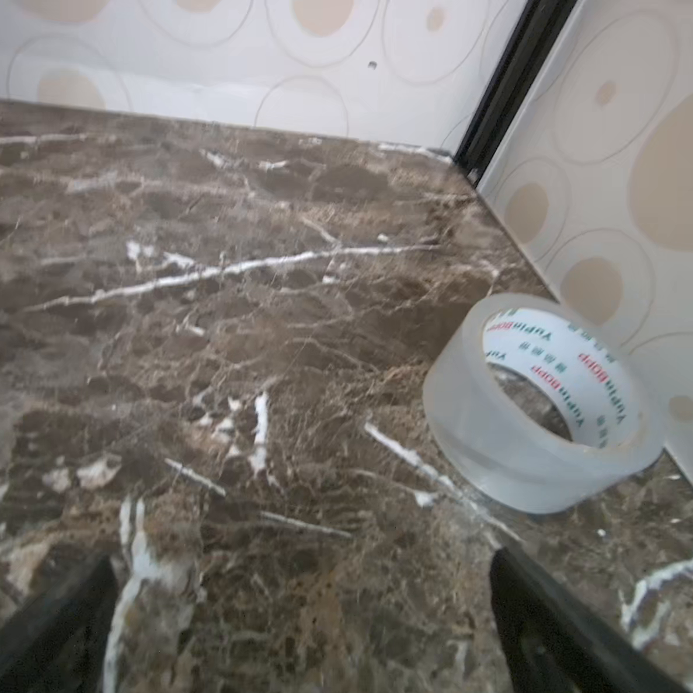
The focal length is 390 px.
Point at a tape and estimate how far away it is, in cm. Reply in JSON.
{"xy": [534, 470], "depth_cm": 16.5}
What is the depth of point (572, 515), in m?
0.191
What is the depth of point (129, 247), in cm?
24.5
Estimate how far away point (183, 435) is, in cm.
17.9
